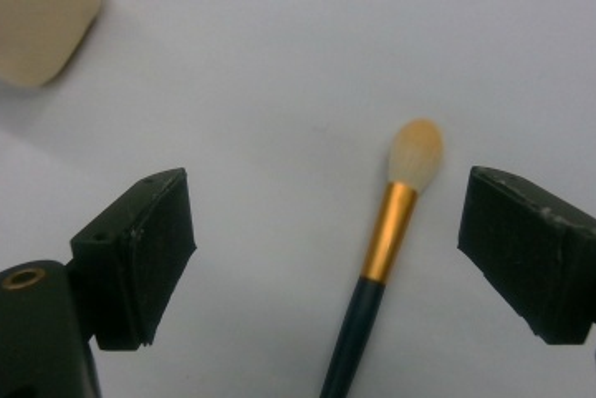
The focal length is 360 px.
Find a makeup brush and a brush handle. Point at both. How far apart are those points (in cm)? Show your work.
Makeup brush: pixel (416, 146), depth ≈ 16.5 cm
Brush handle: pixel (366, 300), depth ≈ 15.5 cm
Gap in the image plane ≈ 7.2 cm
Depth gap = 16.5 - 15.5 = 1.0 cm
Total distance = √(gap in the image plane² + depth gap²) = √(7.2² + 1.0²) = 7.3 cm
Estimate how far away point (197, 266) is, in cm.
17.9
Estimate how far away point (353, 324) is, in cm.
15.4
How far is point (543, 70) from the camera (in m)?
0.18
